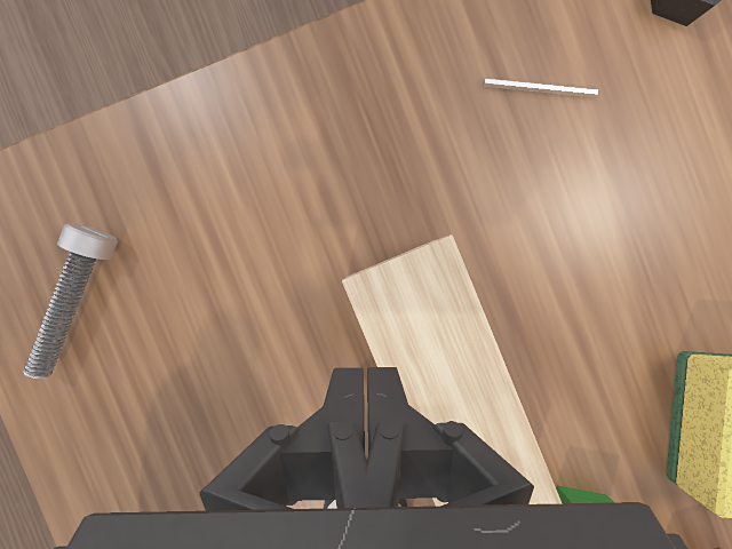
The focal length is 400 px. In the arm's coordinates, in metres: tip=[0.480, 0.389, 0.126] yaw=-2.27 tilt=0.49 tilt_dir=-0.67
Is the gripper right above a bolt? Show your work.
Bolt: pixel (68, 294)
Where the gripper would land: (367, 336)
Offset right in the picture ≈ -0.144 m
Offset up in the picture ≈ 0.027 m
Picture right, in the arm's axes = (cos(yaw), sin(yaw)) = (cos(-2.27), sin(-2.27)) = (-0.644, -0.765)
Picture up, in the arm's axes = (-sin(yaw), cos(yaw)) = (0.765, -0.644)
Move = offset right * picture right + offset up * picture up = -0.144 * (-0.644, -0.765) + 0.027 * (0.765, -0.644) = (0.113, 0.093) m
New position = tip + move = (0.480, 0.389) + (0.113, 0.093) = (0.593, 0.482) m
Distance to move = sqrt(0.113^2 + 0.093^2) = 0.146 m
Lined up (within 0.02 m)? 0.146 >= 0.02, so no
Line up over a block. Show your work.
Block: pixel (446, 352)
Where the gripper would land: (367, 336)
Offset right in the picture ≈ 0.033 m
Offset up in the picture ≈ 0.001 m
Picture right, in the arm's axes = (cos(yaw), sin(yaw)) = (cos(-2.27), sin(-2.27)) = (-0.644, -0.765)
Picture up, in the arm's axes = (-sin(yaw), cos(yaw)) = (0.765, -0.644)
Move = offset right * picture right + offset up * picture up = 0.033 * (-0.644, -0.765) + 0.001 * (0.765, -0.644) = (-0.020, -0.026) m
New position = tip + move = (0.480, 0.389) + (-0.020, -0.026) = (0.460, 0.363) m
Distance to move = sqrt((-0.020)^2 + (-0.026)^2) = 0.033 m
Lined up to begin with (within 0.02 m)? 0.033 >= 0.02, so no
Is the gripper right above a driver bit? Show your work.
Driver bit: pixel (540, 88)
Where the gripper would land: (367, 336)
Offset right in the picture ≈ 0.089 m
Offset up in the picture ≈ 0.124 m
Picture right, in the arm's axes = (cos(yaw), sin(yaw)) = (cos(-2.27), sin(-2.27)) = (-0.644, -0.765)
Picture up, in the arm's axes = (-sin(yaw), cos(yaw)) = (0.765, -0.644)
Move = offset right * picture right + offset up * picture up = 0.089 * (-0.644, -0.765) + 0.124 * (0.765, -0.644) = (0.038, -0.148) m
New position = tip + move = (0.480, 0.389) + (0.038, -0.148) = (0.518, 0.241) m
Distance to move = sqrt(0.038^2 + (-0.148)^2) = 0.153 m
Lined up (within 0.02 m)? 0.153 >= 0.02, so no
